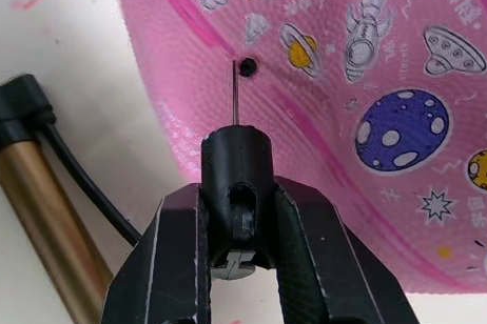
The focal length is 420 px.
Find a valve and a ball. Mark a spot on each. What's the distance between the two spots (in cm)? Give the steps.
Valve: pixel (248, 65), depth ≈ 12.9 cm
Ball: pixel (406, 107), depth ≈ 11.2 cm
Gap across the image ≈ 4.4 cm
Depth gap = 12.9 - 11.2 = 1.7 cm
Straight-line distance = √(gap across the image² + depth gap²) = √(4.4² + 1.7²) = 4.7 cm
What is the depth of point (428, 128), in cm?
10.9
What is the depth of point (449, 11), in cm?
9.6
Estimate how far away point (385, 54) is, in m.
0.114
